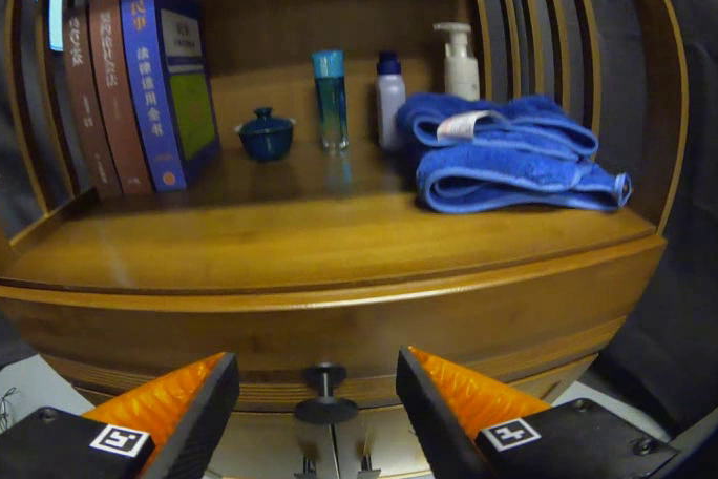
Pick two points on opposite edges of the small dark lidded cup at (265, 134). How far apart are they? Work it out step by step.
Physical size ≈ 6.3 cm
Edge pixels: (237, 134), (293, 134)
Size in the image = 293 − 237 = 56 px
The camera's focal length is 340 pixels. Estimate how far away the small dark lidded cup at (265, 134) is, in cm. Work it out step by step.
Depth = focal length × physical size ÷ size in the image = 340 × 6.3 ÷ 56 = 38.2 cm
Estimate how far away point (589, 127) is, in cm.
22.5
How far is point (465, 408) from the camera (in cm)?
8.6
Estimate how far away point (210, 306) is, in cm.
16.5
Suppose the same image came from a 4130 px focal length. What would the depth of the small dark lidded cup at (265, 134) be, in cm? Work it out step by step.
Depth = focal length × physical size ÷ size in the image = 4130 × 6.3 ÷ 56 = 464.6 cm
